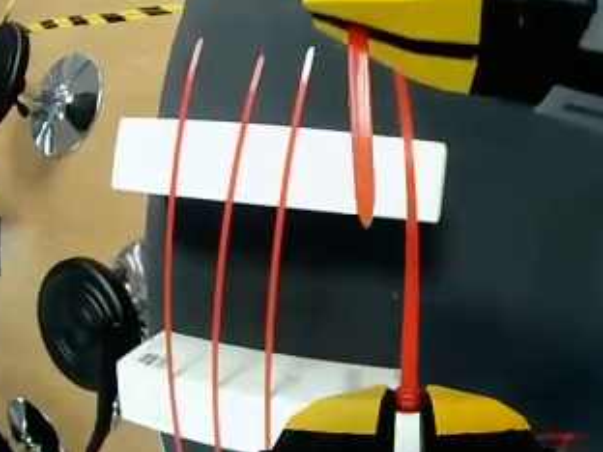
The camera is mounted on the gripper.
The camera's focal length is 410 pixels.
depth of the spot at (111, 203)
130.3 cm from the camera.

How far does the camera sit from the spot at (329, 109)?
The camera is 41.7 cm from the spot at (329, 109).

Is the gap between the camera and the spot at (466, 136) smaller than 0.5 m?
Yep.

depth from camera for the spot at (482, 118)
39.6 cm.

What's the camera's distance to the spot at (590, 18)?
Somewhere near 5.5 cm.

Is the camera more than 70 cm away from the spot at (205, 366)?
Nope.

